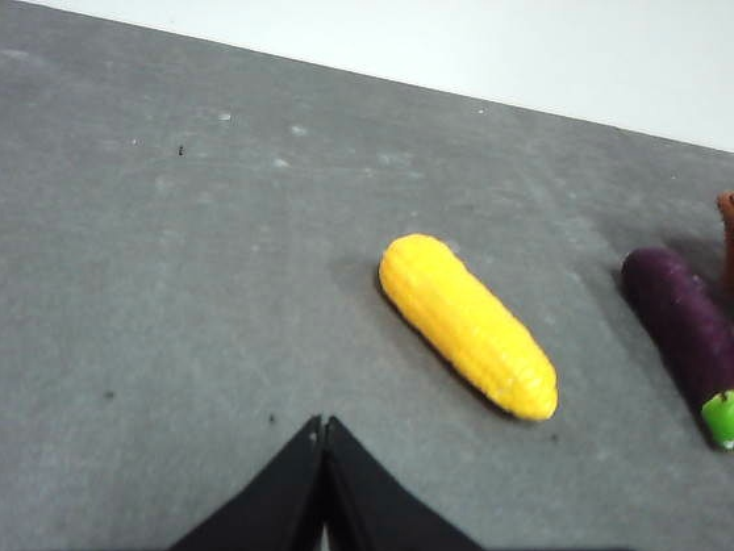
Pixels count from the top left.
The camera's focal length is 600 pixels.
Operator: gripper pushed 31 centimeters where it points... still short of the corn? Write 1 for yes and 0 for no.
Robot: 0
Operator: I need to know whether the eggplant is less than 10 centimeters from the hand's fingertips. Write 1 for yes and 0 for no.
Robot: 0
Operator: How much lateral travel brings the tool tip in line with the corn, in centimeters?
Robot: right 7.5 centimeters
